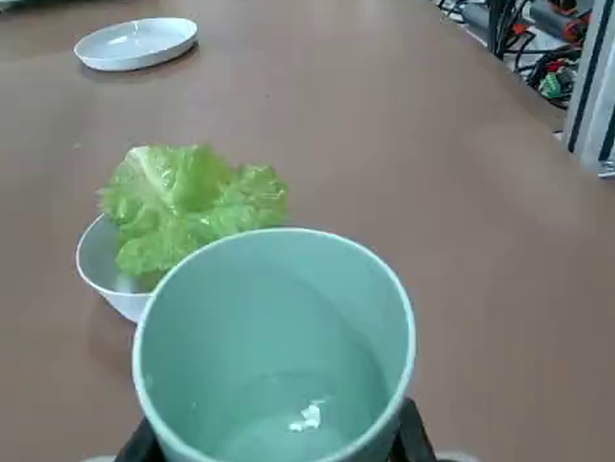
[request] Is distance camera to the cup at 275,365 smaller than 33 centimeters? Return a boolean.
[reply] true
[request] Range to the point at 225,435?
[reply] 16.8 centimeters
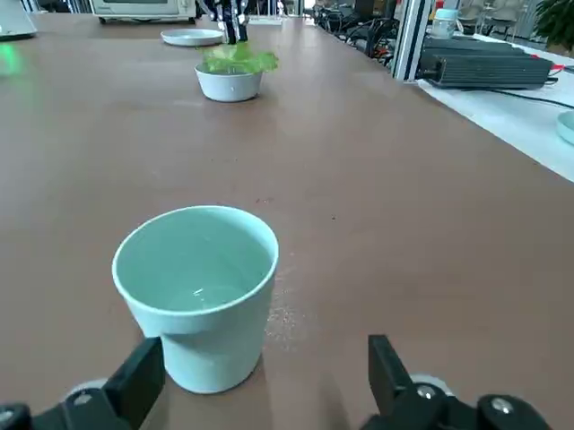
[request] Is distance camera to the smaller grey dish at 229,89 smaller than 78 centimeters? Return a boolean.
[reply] true
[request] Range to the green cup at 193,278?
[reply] 21.8 centimeters
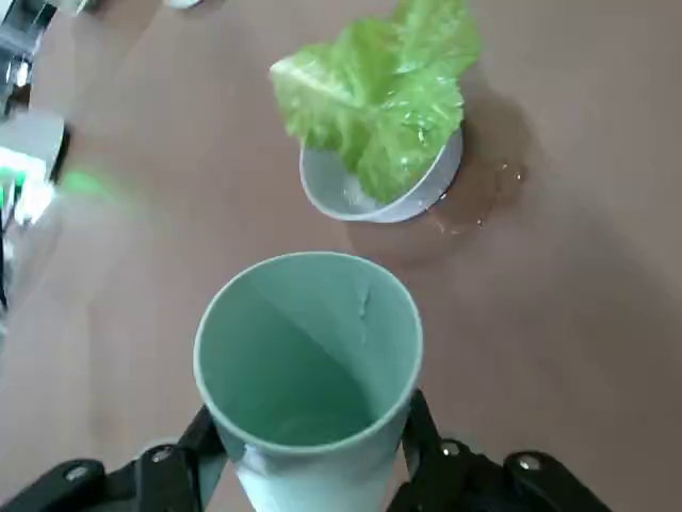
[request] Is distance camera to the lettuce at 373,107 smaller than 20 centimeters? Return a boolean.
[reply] false
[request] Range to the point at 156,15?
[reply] 68.0 centimeters
